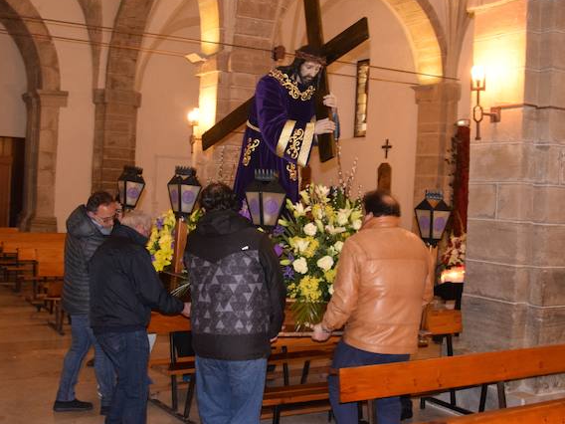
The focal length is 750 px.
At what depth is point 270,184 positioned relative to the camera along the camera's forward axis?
526cm

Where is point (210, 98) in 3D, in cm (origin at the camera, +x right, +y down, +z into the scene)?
(-106, -167, 1101)

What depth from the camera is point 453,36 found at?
48.1 ft

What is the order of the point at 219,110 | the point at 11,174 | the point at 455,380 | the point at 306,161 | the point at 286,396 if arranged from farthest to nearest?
the point at 11,174 → the point at 219,110 → the point at 306,161 → the point at 286,396 → the point at 455,380

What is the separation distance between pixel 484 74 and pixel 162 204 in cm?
1406

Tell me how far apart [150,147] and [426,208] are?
1205 cm

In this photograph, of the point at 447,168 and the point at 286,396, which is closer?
the point at 286,396

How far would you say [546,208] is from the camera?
5.88 metres

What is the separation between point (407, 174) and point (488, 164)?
10.7 meters

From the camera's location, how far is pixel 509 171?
19.7ft

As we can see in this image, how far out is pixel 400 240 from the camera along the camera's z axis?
14.3 ft

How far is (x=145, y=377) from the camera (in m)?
4.69

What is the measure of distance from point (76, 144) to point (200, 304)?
13887mm

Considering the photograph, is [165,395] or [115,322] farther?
[165,395]

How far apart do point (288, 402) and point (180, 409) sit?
4.36ft

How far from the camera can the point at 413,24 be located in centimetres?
1482

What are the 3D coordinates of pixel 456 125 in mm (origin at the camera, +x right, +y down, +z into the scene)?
(3402, -1687, 14728)

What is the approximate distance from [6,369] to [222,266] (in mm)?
3997

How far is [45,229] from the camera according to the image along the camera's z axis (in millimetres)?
16600

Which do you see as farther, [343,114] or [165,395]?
[343,114]

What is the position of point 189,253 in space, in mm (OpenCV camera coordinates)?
(-492, 218, 3976)

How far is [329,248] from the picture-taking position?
17.3ft

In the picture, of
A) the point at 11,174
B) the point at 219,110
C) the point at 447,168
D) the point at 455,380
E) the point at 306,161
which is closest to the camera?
the point at 455,380
